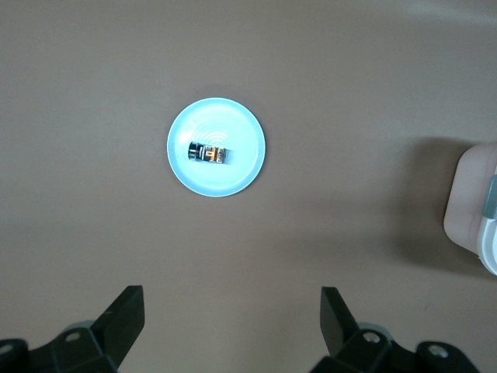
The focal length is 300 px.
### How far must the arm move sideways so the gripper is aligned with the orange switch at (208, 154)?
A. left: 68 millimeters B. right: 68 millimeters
A

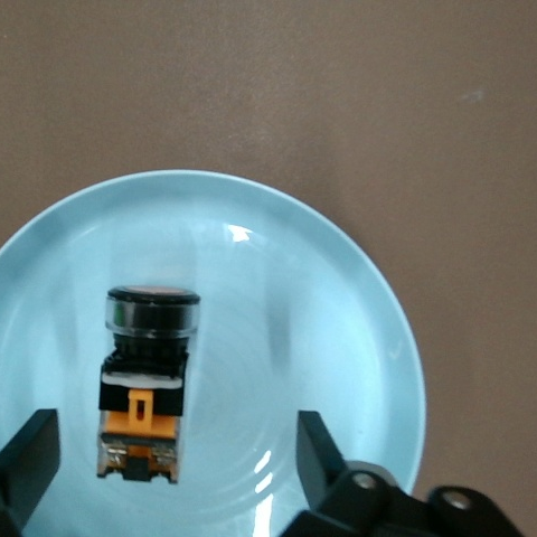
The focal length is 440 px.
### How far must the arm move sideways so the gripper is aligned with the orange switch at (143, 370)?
Left: 11 millimeters.

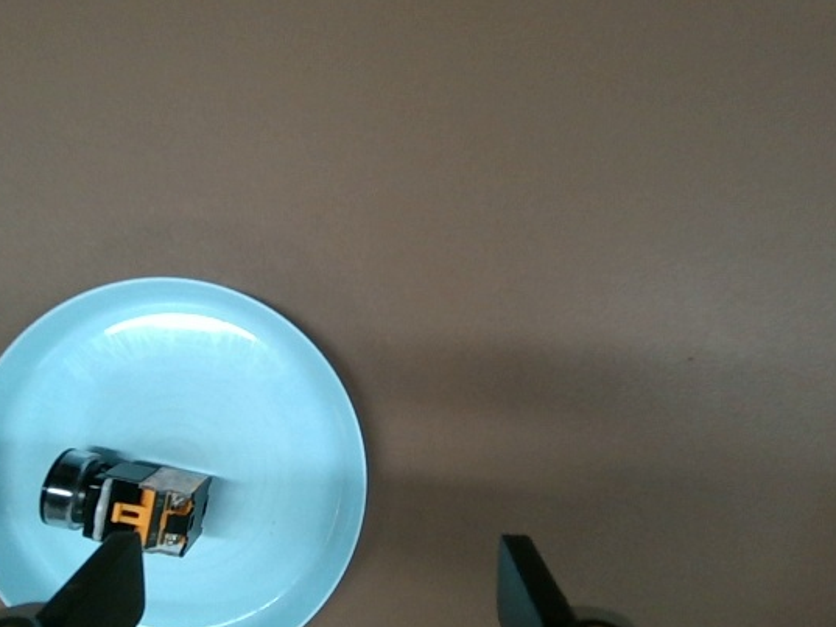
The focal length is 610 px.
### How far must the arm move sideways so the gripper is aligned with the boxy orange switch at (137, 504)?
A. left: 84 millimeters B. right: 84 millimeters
A

